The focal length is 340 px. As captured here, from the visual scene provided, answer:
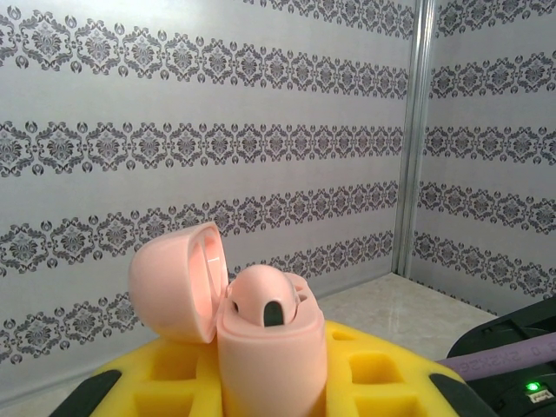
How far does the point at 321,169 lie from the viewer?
2.410 feet

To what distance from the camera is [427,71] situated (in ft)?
2.65

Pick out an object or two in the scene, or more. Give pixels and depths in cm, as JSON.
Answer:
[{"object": "open charging case", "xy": [270, 356], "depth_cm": 5.5}]

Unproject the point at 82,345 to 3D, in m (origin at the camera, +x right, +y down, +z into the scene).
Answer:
(-0.296, 0.210, 0.530)

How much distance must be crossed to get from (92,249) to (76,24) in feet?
1.03

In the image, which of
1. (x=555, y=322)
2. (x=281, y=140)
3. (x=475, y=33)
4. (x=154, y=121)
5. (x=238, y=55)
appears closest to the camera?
(x=555, y=322)

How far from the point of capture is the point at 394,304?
72.9 cm

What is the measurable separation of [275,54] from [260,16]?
0.07 m

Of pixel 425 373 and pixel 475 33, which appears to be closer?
pixel 425 373

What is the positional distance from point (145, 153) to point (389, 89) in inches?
22.80

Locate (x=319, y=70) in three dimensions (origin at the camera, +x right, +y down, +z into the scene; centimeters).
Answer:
(9.4, -28.1, 68.1)

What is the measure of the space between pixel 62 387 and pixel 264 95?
0.57 metres

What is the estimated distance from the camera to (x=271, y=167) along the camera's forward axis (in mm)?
663

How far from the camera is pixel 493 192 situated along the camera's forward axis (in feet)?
2.38

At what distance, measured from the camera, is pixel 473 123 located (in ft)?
2.43

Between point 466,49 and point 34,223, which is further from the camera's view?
point 466,49

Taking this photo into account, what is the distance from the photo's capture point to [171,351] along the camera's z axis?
0.229 feet

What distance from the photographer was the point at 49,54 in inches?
17.30
